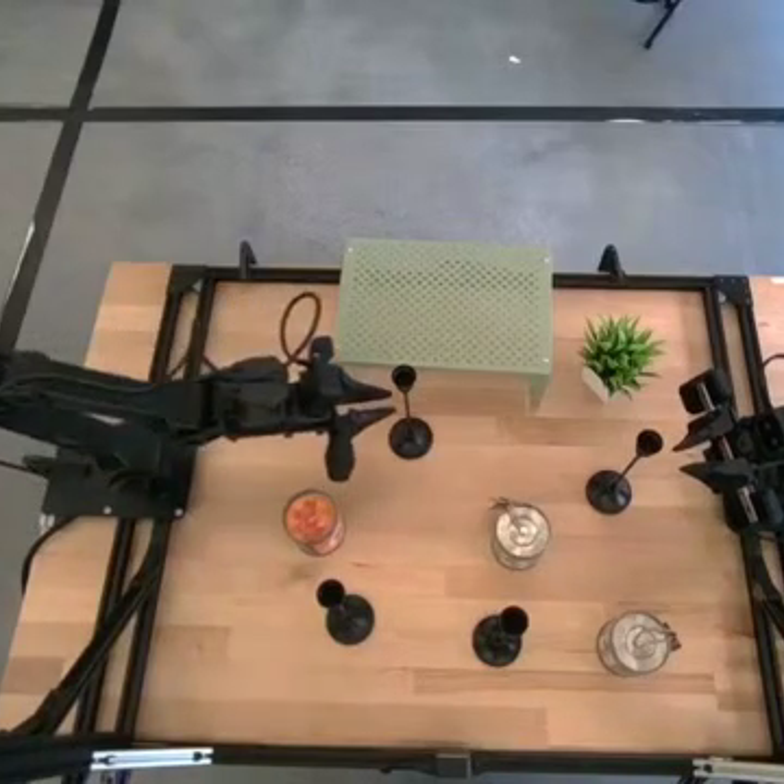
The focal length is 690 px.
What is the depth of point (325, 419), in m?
0.861
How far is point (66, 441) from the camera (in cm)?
83.5
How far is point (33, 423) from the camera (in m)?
0.785
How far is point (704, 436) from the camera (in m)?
0.781
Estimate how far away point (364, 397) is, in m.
0.929
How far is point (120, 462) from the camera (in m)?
0.895
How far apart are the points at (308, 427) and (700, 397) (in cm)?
48.6
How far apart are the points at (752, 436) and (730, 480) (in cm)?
5.7
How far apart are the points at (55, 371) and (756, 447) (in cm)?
77.2
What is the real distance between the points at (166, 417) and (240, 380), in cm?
10.2
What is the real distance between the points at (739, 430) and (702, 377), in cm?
7.3
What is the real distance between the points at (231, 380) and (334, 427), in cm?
15.7
